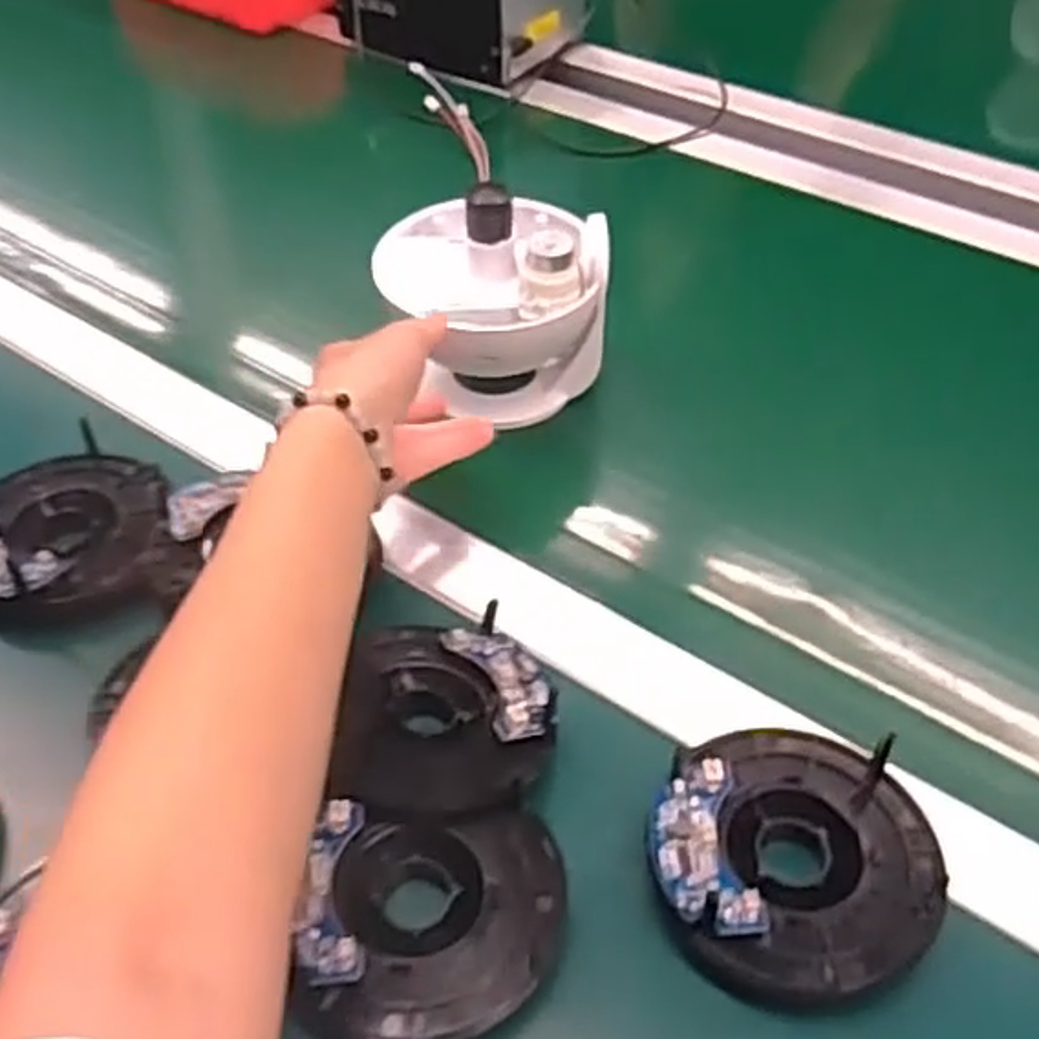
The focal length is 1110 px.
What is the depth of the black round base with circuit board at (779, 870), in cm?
39.4
